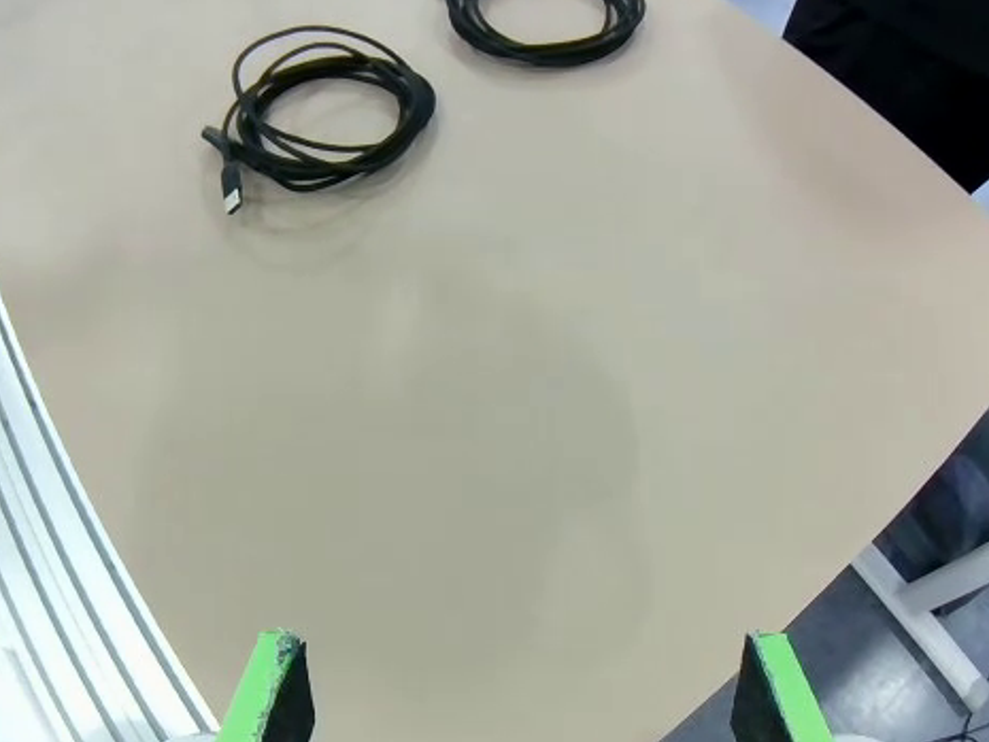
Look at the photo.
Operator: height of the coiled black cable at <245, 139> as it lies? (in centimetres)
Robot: 1.8 cm
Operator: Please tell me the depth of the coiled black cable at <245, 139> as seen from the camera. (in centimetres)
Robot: 45.7 cm
